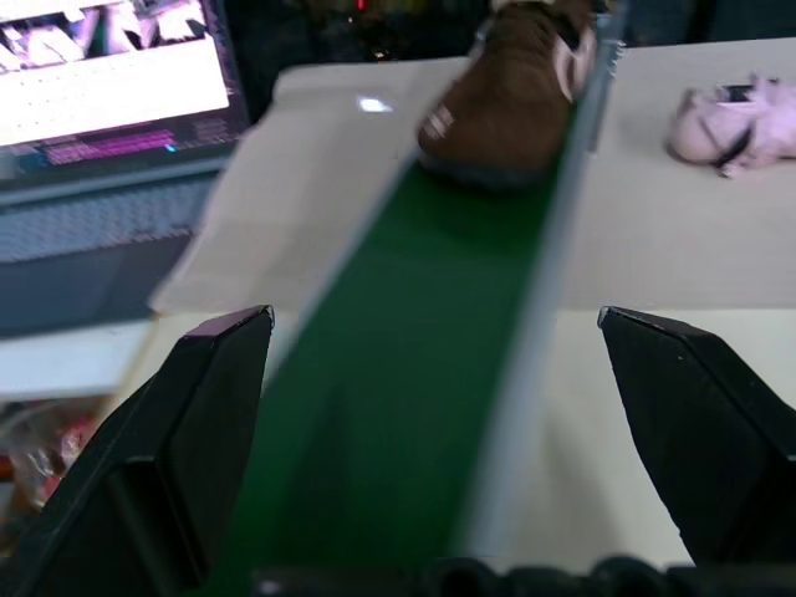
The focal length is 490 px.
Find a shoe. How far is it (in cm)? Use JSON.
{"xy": [509, 92], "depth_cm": 22.8}
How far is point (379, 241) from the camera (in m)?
0.22
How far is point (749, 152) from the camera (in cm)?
33.1
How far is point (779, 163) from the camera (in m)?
0.35
